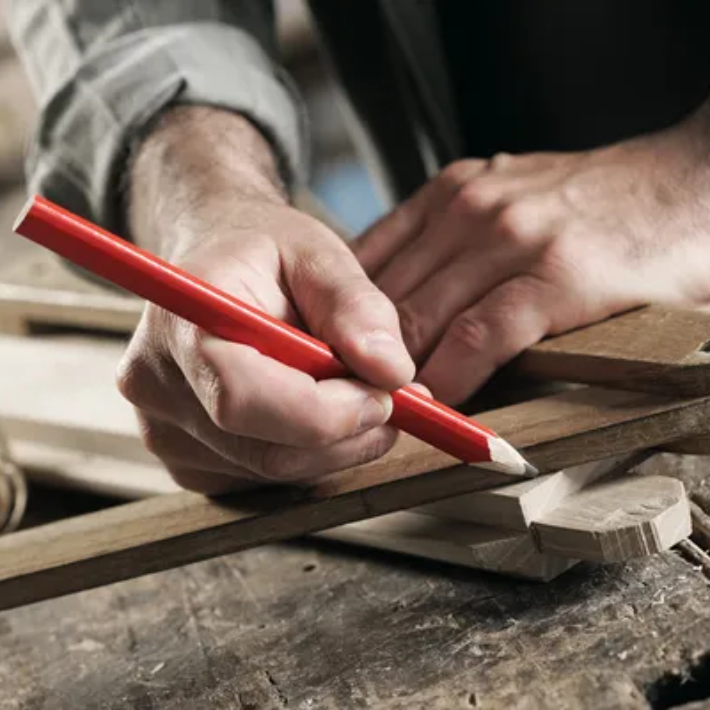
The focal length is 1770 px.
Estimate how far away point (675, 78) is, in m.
0.761
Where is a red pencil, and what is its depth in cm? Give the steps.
Pixel: (254, 331)
Opposite edges: (23, 210), (535, 473)
Apparent size = sqrt((535 - 23)^2 + (473 - 210)^2) = 576 px
Actual size ≈ 15.9 cm
Depth = focal length * actual size / apparent size = 1770 * 15.9 / 576 = 48.9 cm
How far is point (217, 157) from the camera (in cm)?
62.6
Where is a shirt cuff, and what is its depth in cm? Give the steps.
Pixel: (141, 94)
Opposite edges: (27, 155), (279, 70)
Apparent size = sqrt((279 - 27)^2 + (155 - 70)^2) = 266 px
Actual size ≈ 10.2 cm
Depth = focal length * actual size / apparent size = 1770 * 10.2 / 266 = 67.9 cm
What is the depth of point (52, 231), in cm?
48.2
